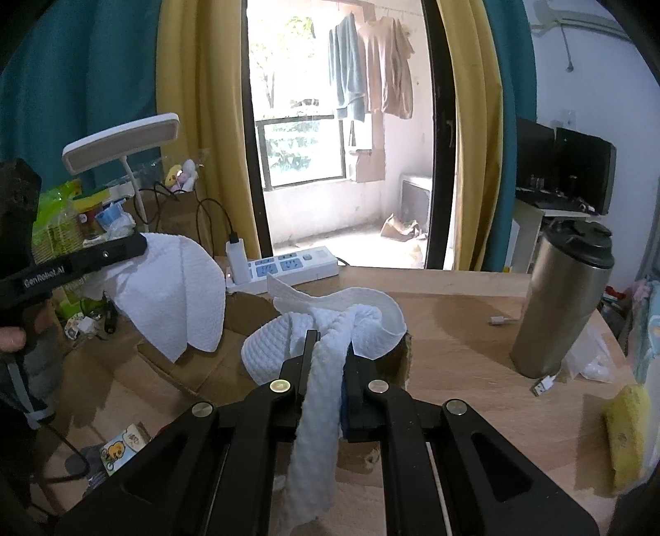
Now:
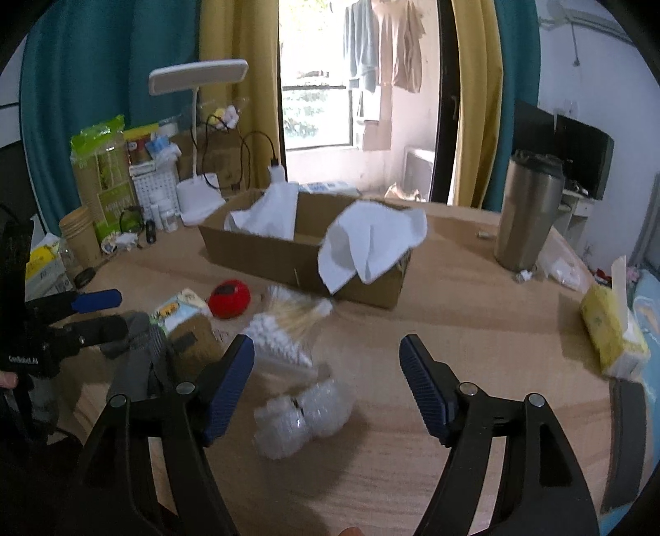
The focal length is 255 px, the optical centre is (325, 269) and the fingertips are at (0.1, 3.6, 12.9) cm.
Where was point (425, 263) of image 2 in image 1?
[419, 386]
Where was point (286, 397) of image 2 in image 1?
out of view
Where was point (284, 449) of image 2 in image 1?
out of view
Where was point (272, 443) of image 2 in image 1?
out of view
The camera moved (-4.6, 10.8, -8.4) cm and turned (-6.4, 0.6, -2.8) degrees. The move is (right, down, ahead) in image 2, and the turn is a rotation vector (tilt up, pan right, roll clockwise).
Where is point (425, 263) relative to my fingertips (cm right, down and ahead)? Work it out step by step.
In image 1: (419, 386)
Lens distortion: too large to triangulate
Estimated depth ≈ 32.7 cm
Right of the camera ≈ 13.5 cm
Down from the camera ≈ -0.8 cm
Offset = (right, down, depth) - fingertips = (13.5, -0.8, 32.7) - (0.1, 3.6, 12.9) = (13.4, -4.4, 19.8) cm
Between the fingers? no
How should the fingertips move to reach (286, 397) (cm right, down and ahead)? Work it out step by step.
In image 1: out of view, so can't triangulate
Estimated depth ≈ 15.2 cm
Right of the camera ≈ -2.6 cm
Down from the camera ≈ 8.4 cm
Offset = (right, down, depth) - fingertips = (-2.6, 8.4, 15.2) - (0.1, 3.6, 12.9) = (-2.7, 4.8, 2.3) cm
Between the fingers? no
